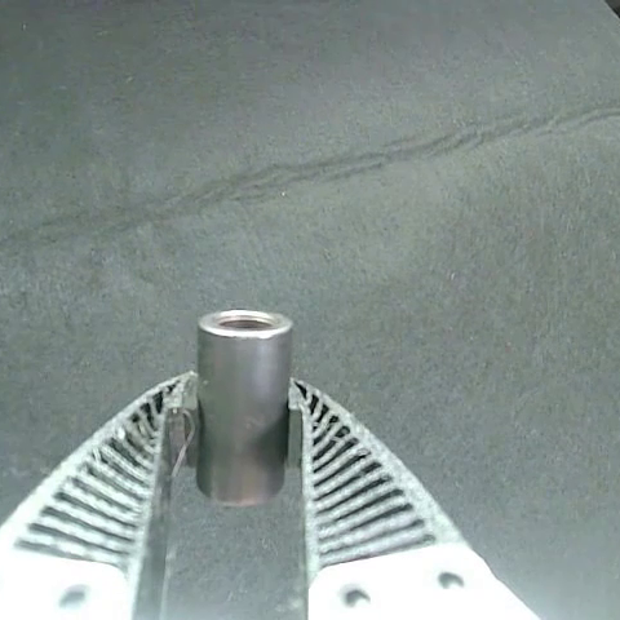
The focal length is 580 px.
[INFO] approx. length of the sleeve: 4 centimetres
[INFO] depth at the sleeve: 12 centimetres
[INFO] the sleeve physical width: 2 centimetres
